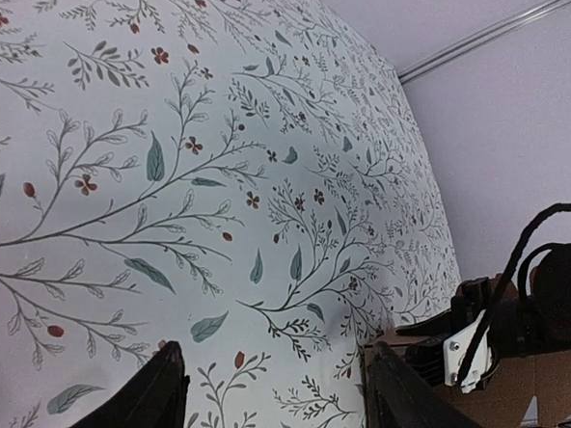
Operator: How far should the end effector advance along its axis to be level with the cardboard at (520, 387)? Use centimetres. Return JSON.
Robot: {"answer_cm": 5.4}
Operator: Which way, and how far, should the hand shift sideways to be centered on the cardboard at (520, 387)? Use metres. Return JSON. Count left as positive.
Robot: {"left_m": -0.230}
